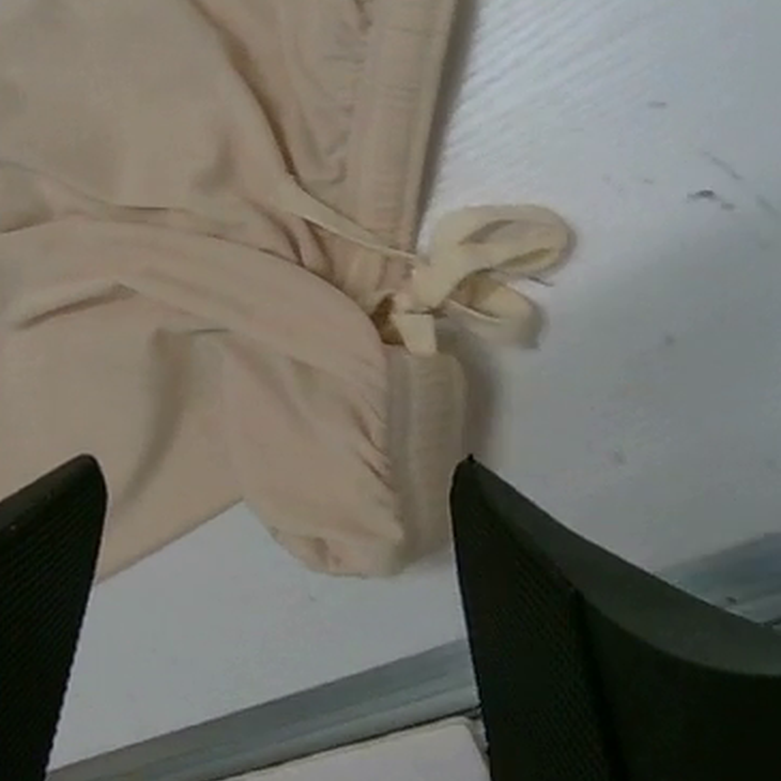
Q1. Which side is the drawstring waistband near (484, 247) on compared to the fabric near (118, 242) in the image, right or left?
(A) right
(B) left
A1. A

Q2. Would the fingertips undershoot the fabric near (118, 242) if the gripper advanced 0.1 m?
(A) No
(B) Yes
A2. B

